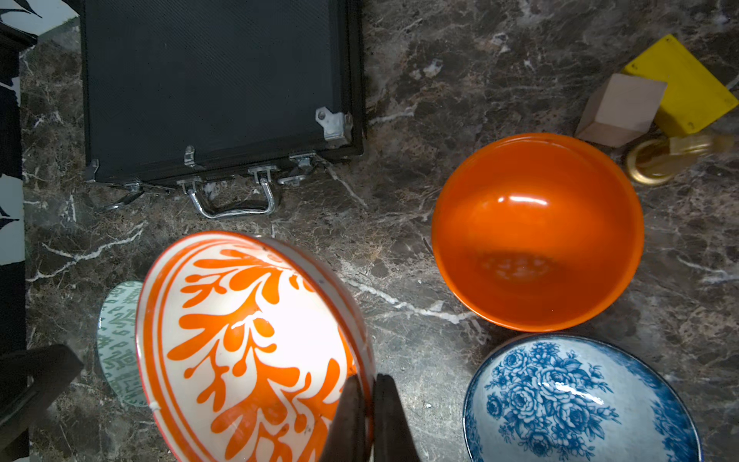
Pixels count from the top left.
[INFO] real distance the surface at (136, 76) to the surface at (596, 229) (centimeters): 40.0
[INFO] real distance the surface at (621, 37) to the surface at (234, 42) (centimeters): 29.6
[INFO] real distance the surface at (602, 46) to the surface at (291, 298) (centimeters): 27.3
